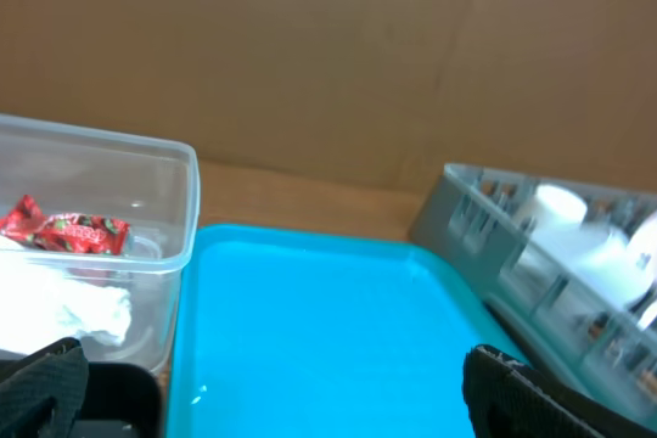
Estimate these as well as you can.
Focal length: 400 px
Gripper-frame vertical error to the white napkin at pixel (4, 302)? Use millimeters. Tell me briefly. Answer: Shift 84 millimetres down.
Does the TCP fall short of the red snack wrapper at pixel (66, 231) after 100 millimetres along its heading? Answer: Yes.
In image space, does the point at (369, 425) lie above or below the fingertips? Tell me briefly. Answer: The point at (369, 425) appears below the fingertips in the frame.
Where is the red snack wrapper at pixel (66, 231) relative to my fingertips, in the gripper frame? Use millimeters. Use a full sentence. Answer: Move the gripper 163 millimetres to the left, 69 millimetres down and 197 millimetres forward.
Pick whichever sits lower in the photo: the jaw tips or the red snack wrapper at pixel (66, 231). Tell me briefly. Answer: The jaw tips are lower in the photo.
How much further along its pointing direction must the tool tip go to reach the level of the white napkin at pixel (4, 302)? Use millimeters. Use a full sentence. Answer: Depth-wise, along the approach, the white napkin at pixel (4, 302) lies in front of the fingers by 128 millimetres.
